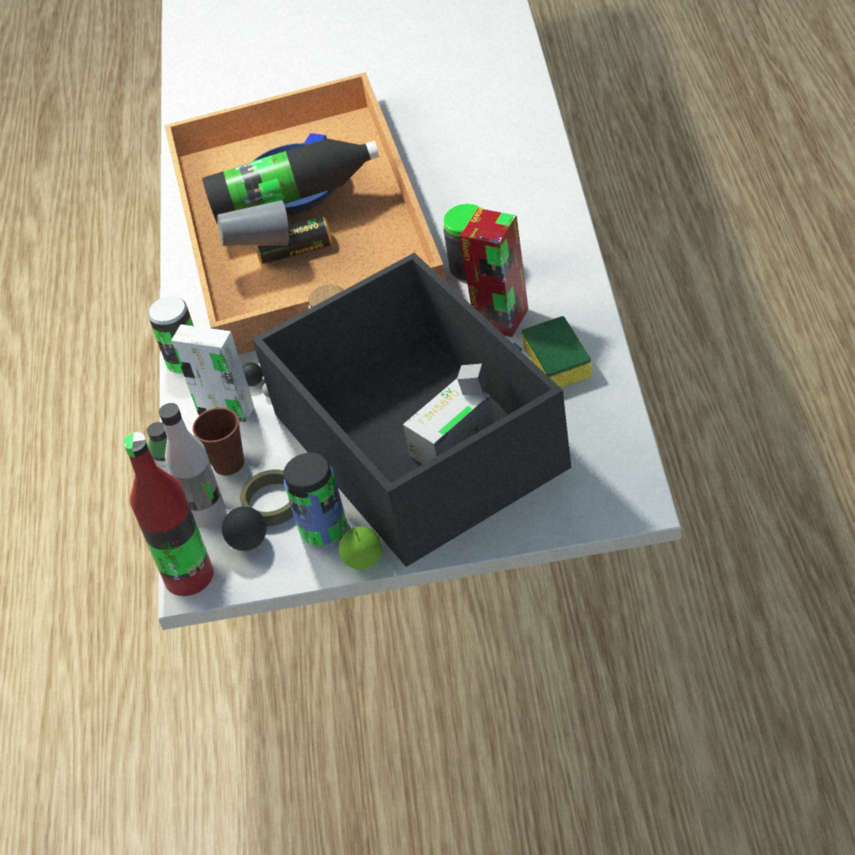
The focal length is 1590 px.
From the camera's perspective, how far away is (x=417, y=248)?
2.798 metres

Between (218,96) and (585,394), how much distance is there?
1147mm

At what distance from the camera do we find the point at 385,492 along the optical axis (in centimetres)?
221.4

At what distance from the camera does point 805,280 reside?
3.603 m

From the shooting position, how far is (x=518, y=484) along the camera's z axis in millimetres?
2357

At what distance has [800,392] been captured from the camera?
3376mm

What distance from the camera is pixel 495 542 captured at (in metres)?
2.330

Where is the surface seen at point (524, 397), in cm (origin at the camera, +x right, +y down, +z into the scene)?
(14.6, -4.6, 239.8)

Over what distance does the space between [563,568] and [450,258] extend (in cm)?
75.4

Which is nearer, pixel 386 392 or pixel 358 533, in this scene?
pixel 358 533

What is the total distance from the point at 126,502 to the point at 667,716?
126.5cm

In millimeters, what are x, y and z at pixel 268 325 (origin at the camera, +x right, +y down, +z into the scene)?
(-266, -170, 2649)

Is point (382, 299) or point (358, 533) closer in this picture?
point (358, 533)

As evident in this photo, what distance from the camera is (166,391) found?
8.675ft

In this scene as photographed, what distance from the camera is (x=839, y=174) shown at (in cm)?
383.4

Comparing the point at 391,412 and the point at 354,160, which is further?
the point at 354,160

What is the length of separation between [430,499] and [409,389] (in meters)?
0.346

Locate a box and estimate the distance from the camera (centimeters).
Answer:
(446, 422), 240.1 centimeters

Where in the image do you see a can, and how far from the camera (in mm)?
[298,241], 2794 mm
